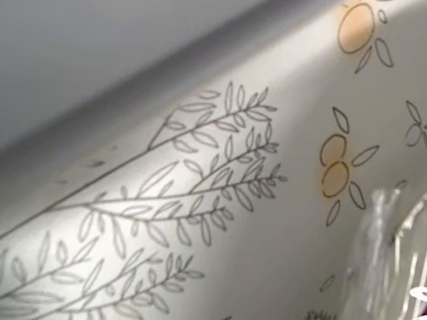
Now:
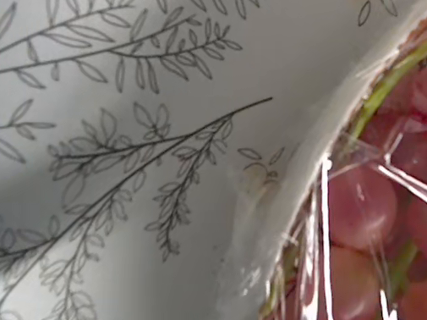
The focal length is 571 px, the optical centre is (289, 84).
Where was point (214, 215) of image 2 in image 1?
out of view
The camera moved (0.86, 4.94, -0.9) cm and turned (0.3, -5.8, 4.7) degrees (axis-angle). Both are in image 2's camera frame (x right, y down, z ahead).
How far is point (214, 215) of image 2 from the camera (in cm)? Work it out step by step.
In image 1: out of view, so can't triangulate
Estimated depth ≈ 14.0 cm
